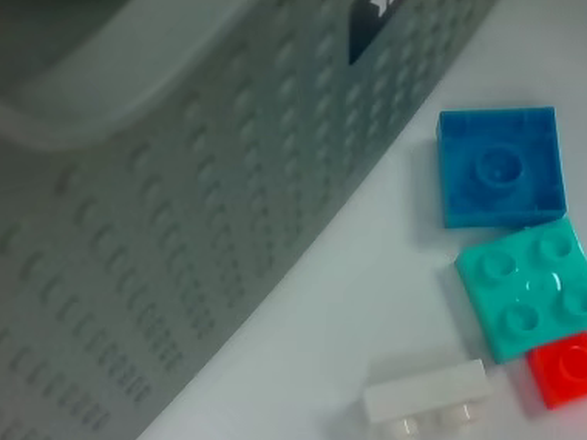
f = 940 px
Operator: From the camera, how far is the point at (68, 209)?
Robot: Roughly 12.3cm from the viewpoint.
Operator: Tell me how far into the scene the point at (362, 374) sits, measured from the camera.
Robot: About 25.1cm from the camera.
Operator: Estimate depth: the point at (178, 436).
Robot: Roughly 24.5cm.
